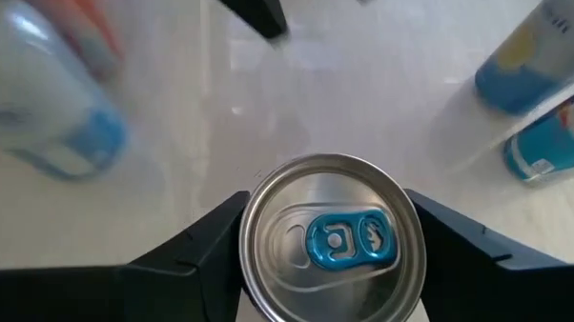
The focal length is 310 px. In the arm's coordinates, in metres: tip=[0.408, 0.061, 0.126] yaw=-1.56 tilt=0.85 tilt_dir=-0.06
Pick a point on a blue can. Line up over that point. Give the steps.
Blue can: at (551, 150)
Spot straight below the gripper: (327, 204)
Gap right in the picture ~ 0.188 m
Gap up in the picture ~ 0.075 m
Picture right, in the arm's axes = (cos(yaw), sin(yaw)) = (cos(-1.56), sin(-1.56)) = (0.011, -1.000)
Picture up, in the arm's axes = (-sin(yaw), cos(yaw)) = (1.000, 0.011)
Move = gap right * picture right + gap up * picture up = 0.188 * (0.011, -1.000) + 0.075 * (1.000, 0.011) = (0.077, -0.187) m
Target = tip + move = (0.408, 0.061) + (0.077, -0.187) = (0.485, -0.126) m
Length of the move = sqrt(0.077**2 + (-0.187)**2) = 0.202 m
Already lined up (within 0.02 m)? 0.202 >= 0.02, so no
